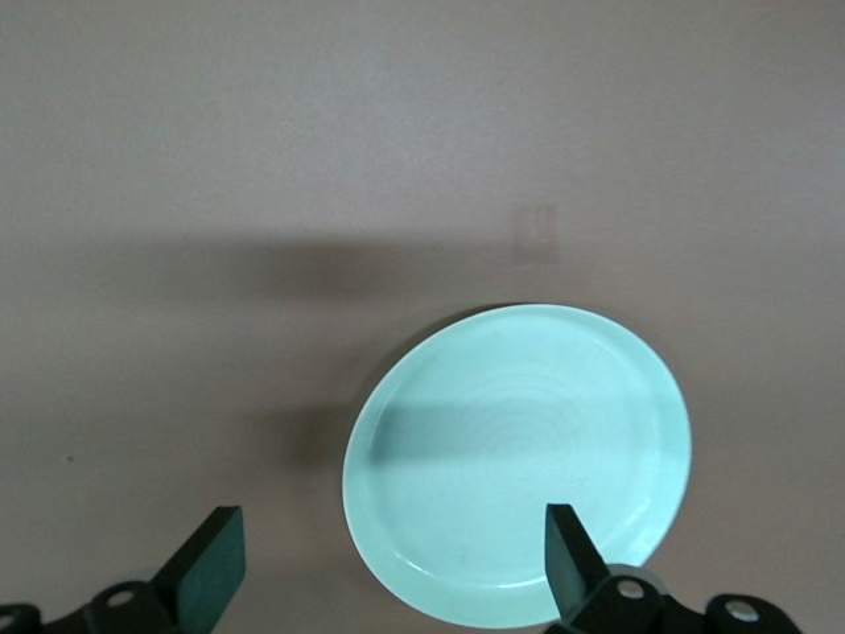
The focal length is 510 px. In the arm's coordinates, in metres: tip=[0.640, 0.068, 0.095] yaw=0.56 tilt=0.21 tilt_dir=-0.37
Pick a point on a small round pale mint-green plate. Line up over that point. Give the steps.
Small round pale mint-green plate: at (530, 406)
Going straight down, the gripper lands at: (381, 402)
Offset right in the picture ≈ 0.079 m
Offset up in the picture ≈ -0.012 m
Picture right, in the arm's axes = (cos(yaw), sin(yaw)) = (cos(0.56), sin(0.56)) = (0.847, 0.531)
Picture up, in the arm's axes = (-sin(yaw), cos(yaw)) = (-0.531, 0.847)
Move = offset right × picture right + offset up × picture up = 0.079 × (0.847, 0.531) + (-0.012) × (-0.531, 0.847) = (0.073, 0.032) m
Goal = tip + move = (0.640, 0.068) + (0.073, 0.032) = (0.713, 0.100) m
Distance to move = √(0.073² + 0.032²) = 0.080 m
Lined up before moving (within 0.02 m)? 0.080 ≥ 0.02, so no
